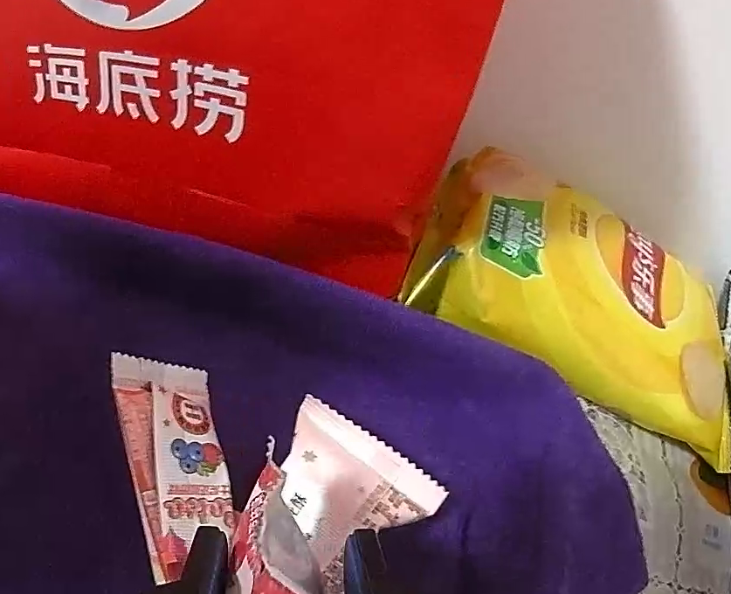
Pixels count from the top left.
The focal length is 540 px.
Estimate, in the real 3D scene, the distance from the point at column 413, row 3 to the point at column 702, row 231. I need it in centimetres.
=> The distance is about 25.1 centimetres.
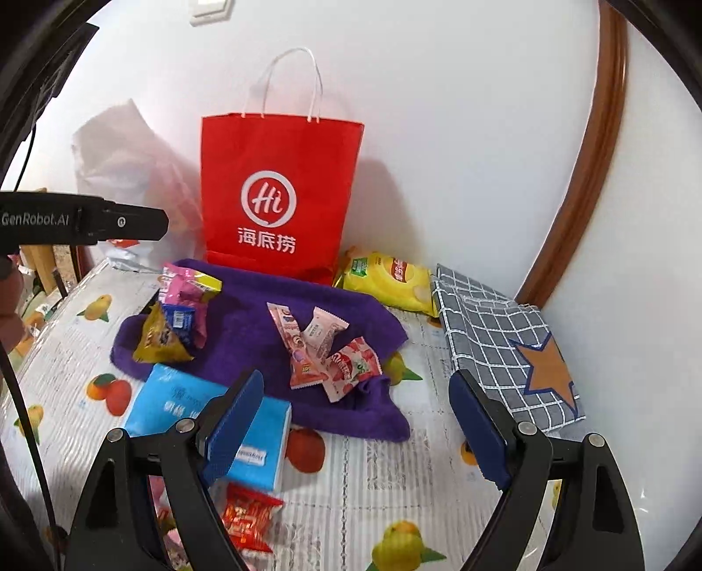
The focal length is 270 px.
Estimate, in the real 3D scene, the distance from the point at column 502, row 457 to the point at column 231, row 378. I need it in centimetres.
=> The distance is about 30.2 centimetres.
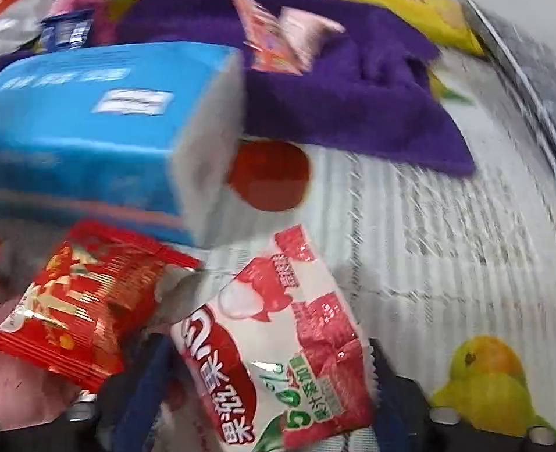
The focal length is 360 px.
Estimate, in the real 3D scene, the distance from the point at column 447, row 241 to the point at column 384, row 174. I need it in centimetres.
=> The distance is about 4.9 centimetres.
